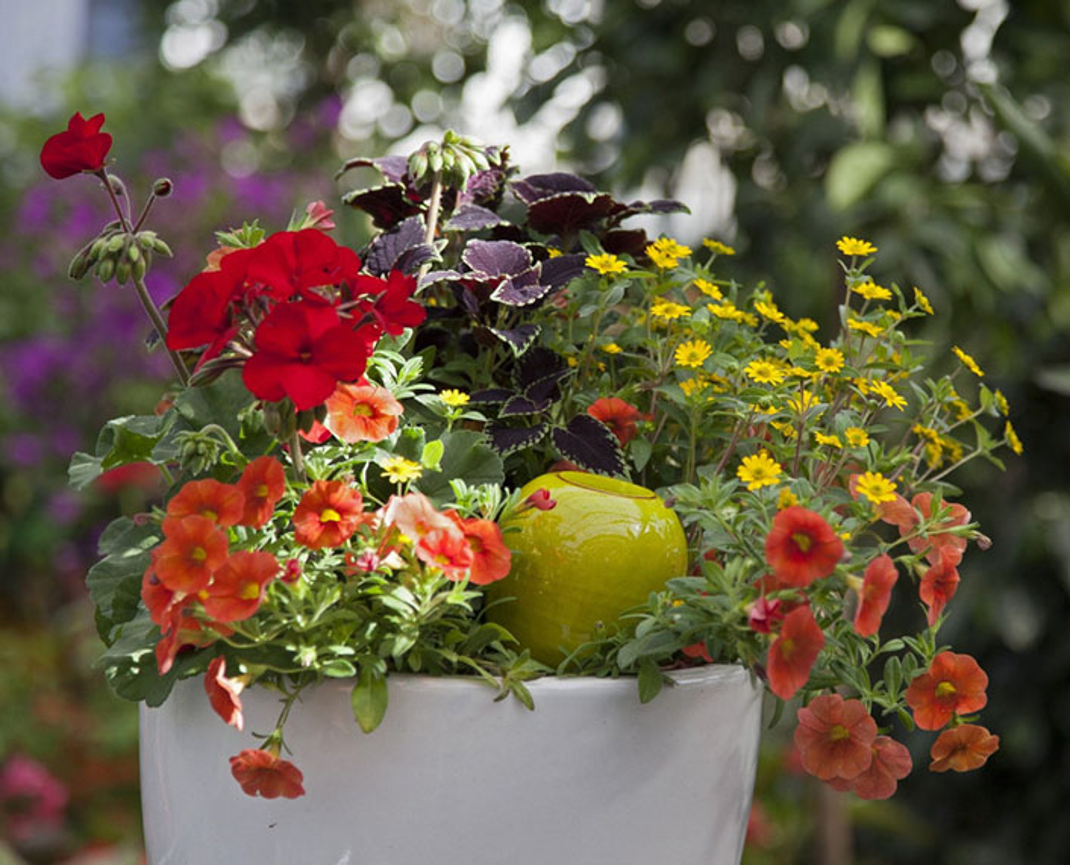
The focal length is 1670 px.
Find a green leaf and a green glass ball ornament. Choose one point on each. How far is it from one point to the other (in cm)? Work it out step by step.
Green leaf: at (463, 465), depth ≈ 99.4 cm
Green glass ball ornament: at (584, 561), depth ≈ 94.8 cm
Difference in the image plane ≈ 8.9 cm
Depth difference = 99.4 − 94.8 = 4.6 cm
Total distance = √(difference in the image plane² + depth difference²) = √(8.9² + 4.6²) = 10.0 cm
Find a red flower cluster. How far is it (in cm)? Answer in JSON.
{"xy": [291, 314], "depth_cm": 85.8}
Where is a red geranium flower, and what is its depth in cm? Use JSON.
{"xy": [305, 353], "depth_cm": 85.5}
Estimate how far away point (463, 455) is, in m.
0.993
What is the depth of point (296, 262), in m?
0.881
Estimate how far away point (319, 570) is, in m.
0.927
